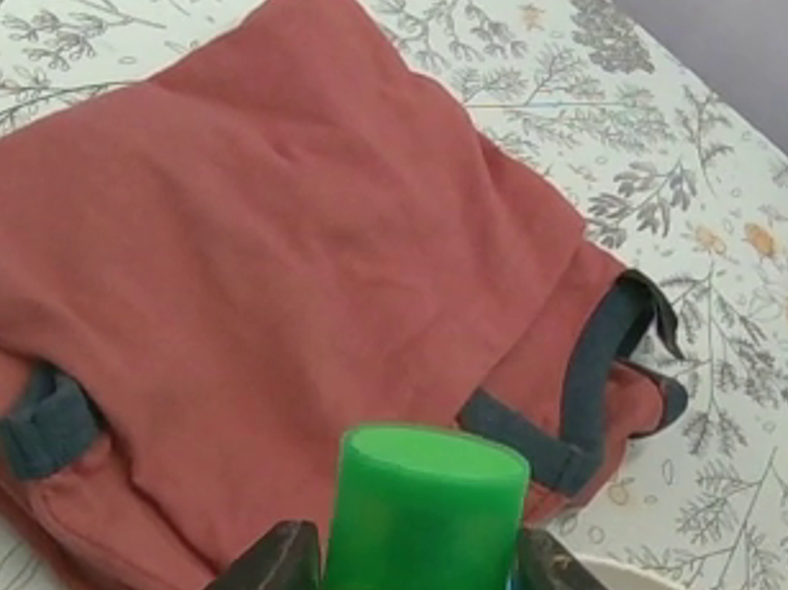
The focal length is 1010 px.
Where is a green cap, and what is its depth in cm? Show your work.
Position in the image: (427, 511)
Endpoints: (329, 538), (509, 568)
Size in pixels = √((509 − 329)² + (568 − 538)²) = 182 px
Actual size ≈ 2.5 cm
Distance = focal length × actual size ÷ size in pixels = 1010 × 2.5 ÷ 182 = 13.9 cm
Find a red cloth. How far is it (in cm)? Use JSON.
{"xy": [273, 247], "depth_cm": 31.3}
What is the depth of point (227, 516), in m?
0.276
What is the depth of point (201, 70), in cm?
34.3
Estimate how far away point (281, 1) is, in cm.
36.6
